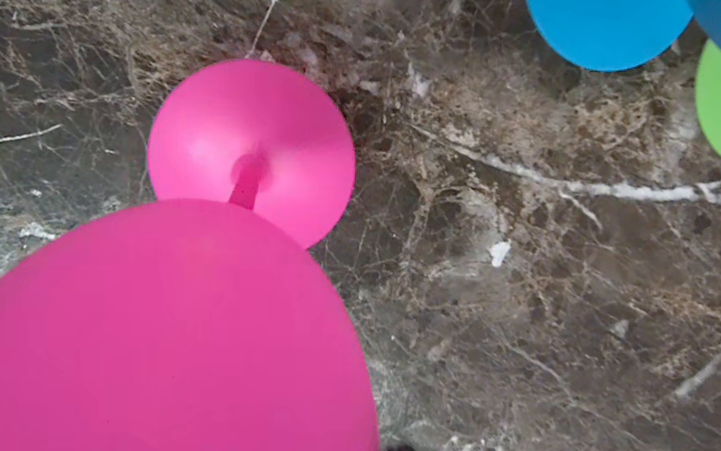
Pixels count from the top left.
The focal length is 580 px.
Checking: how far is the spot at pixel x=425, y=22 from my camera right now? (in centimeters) 21.8
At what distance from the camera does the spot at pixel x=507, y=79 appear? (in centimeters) 22.8
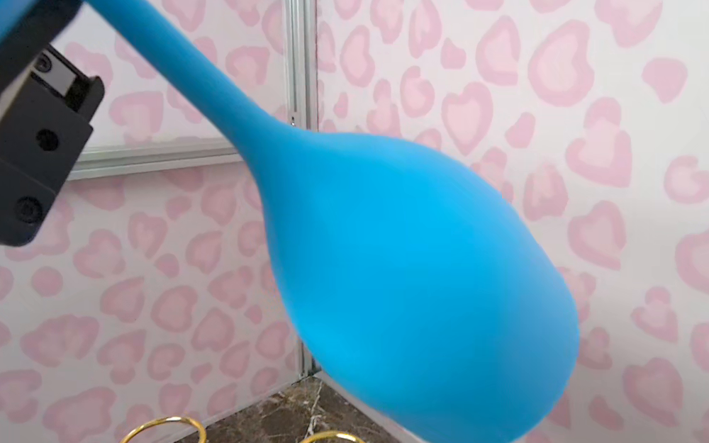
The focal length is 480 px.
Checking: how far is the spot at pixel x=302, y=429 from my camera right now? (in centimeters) 72.0
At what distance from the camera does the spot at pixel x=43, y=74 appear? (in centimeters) 16.9
